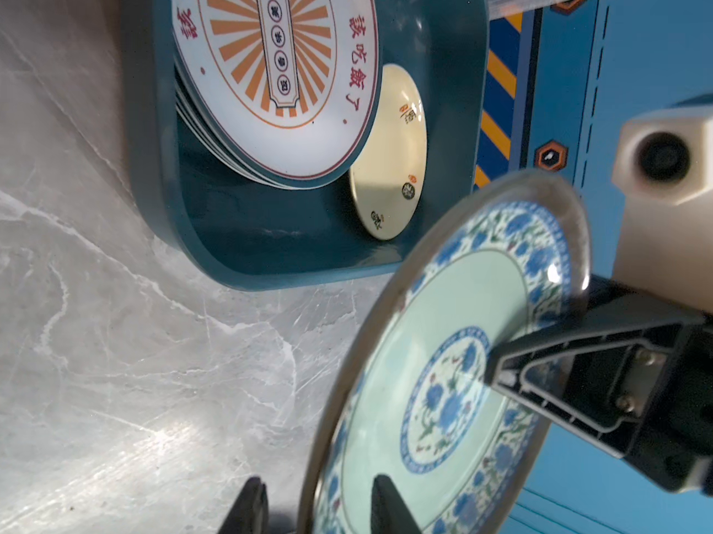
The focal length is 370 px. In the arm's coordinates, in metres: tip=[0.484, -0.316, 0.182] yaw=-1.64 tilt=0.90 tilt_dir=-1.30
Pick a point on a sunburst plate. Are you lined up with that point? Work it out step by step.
Sunburst plate: pixel (279, 65)
Spot straight below the gripper: (316, 501)
Error right in the image: about 0.118 m (measured in the arm's xy plane; from this camera angle, the point appears left of the landing spot)
Error up in the image: about 0.150 m
Image right, in the arm's axes = (cos(yaw), sin(yaw)) = (cos(-1.64), sin(-1.64)) = (-0.069, -0.998)
Image up, in the arm's axes = (-sin(yaw), cos(yaw)) = (0.998, -0.069)
Move = error right * image right + error up * image up = 0.118 * (-0.069, -0.998) + 0.150 * (0.998, -0.069) = (0.142, -0.128) m
New position = tip + move = (0.484, -0.316) + (0.142, -0.128) = (0.626, -0.444) m
Length of the move = sqrt(0.142^2 + (-0.128)^2) = 0.191 m
Lined up (within 0.02 m)? 0.191 >= 0.02, so no
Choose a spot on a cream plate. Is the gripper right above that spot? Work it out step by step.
Cream plate: pixel (392, 151)
Spot straight below the gripper: (316, 501)
Error right in the image: about 0.302 m
Error up in the image: about 0.121 m
Image right, in the arm's axes = (cos(yaw), sin(yaw)) = (cos(-1.64), sin(-1.64)) = (-0.069, -0.998)
Image up, in the arm's axes = (-sin(yaw), cos(yaw)) = (0.998, -0.069)
Move = error right * image right + error up * image up = 0.302 * (-0.069, -0.998) + 0.121 * (0.998, -0.069) = (0.100, -0.310) m
New position = tip + move = (0.484, -0.316) + (0.100, -0.310) = (0.584, -0.626) m
Length of the move = sqrt(0.100^2 + (-0.310)^2) = 0.326 m
Lined up (within 0.02 m)? 0.326 >= 0.02, so no
